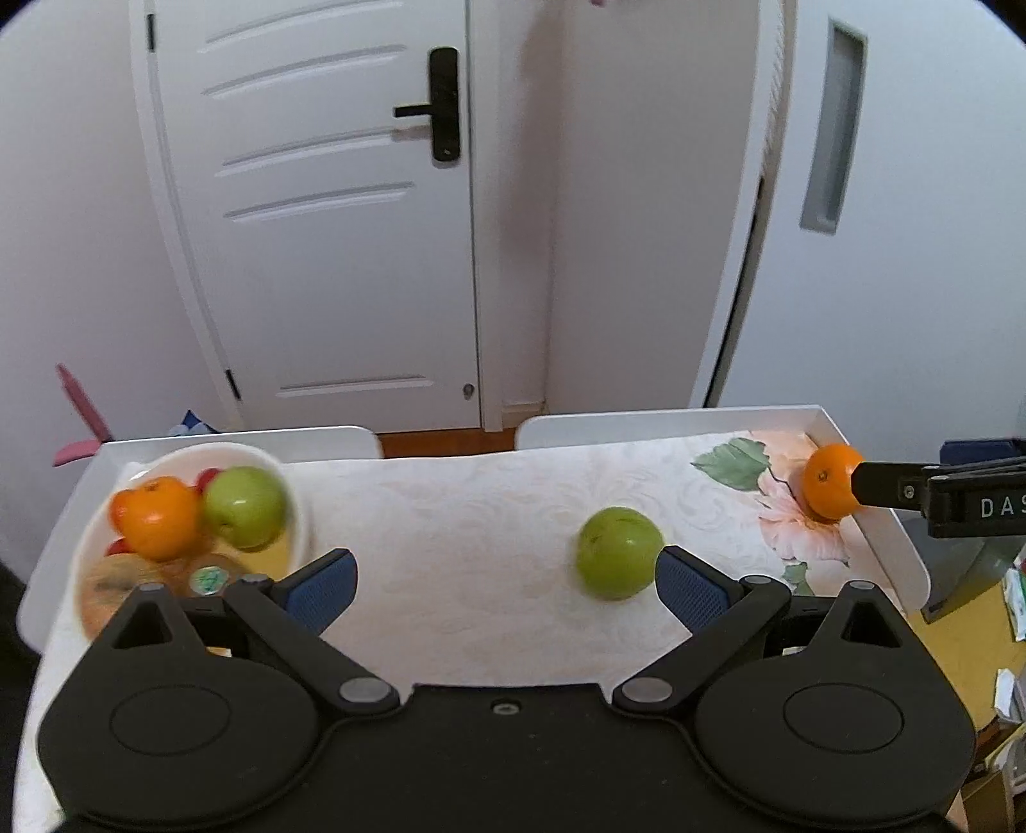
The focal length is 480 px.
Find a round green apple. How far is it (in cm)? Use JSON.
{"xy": [617, 544], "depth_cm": 25.7}
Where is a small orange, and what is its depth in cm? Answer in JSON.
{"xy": [832, 464], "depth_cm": 29.7}
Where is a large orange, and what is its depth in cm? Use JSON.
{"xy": [158, 516], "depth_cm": 23.6}
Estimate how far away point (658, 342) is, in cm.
51.5
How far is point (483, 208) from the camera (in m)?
1.022
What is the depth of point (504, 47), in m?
0.755
